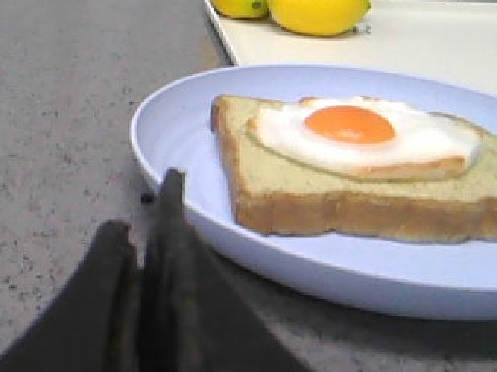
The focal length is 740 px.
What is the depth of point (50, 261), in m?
0.29
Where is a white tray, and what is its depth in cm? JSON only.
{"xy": [485, 46], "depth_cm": 62.8}
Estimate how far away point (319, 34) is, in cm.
61.0
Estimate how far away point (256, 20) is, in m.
0.66
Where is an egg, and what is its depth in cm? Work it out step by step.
Position in the image: (360, 137)
Endpoints: (249, 122), (477, 153)
Span in the image = sqrt((477 - 249)^2 + (153 - 122)^2) = 230 px
True span: about 10.1 cm
Depth = focal length * true span / span in the image = 740 * 10.1 / 230 = 32.5 cm
